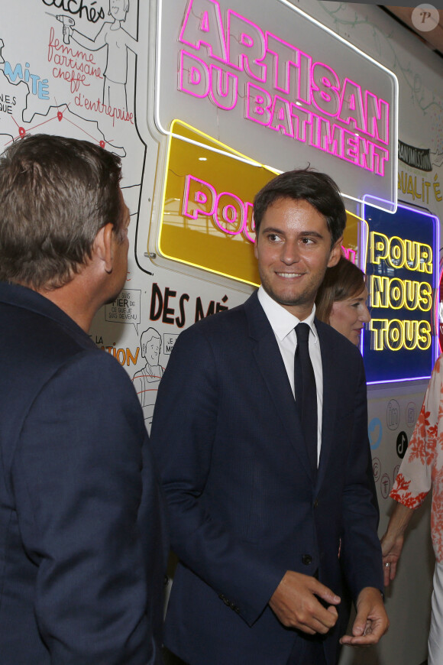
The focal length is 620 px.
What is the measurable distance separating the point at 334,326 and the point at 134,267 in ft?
2.84

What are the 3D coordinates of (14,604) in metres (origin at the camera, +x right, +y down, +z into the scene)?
(-0.28, 0.37, 0.83)

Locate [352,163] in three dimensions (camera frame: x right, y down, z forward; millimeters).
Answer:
(657, -849, 3092)

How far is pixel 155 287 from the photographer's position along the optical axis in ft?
7.03

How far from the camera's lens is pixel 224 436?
4.91 ft

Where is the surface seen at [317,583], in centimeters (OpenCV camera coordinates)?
(21, 56, 137)

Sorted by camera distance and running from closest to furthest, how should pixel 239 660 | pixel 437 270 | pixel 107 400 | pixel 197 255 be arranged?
pixel 107 400, pixel 239 660, pixel 197 255, pixel 437 270

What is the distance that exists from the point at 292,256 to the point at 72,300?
0.81m

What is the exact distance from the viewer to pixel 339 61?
3.02 metres

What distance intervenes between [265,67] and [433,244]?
5.99ft

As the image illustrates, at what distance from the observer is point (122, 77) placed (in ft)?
6.60

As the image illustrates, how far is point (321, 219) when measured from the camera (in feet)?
5.73

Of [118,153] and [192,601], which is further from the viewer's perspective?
[118,153]

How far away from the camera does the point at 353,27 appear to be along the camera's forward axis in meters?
3.18

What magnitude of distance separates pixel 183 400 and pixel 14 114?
95 centimetres

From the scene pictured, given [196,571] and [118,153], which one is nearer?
[196,571]

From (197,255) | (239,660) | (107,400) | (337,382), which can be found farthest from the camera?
(197,255)

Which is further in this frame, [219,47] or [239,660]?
[219,47]

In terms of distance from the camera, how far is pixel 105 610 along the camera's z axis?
0.83 m

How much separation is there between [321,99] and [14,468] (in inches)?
100

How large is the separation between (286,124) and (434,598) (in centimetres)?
196

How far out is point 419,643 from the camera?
3.66 metres

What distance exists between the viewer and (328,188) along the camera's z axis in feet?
5.80
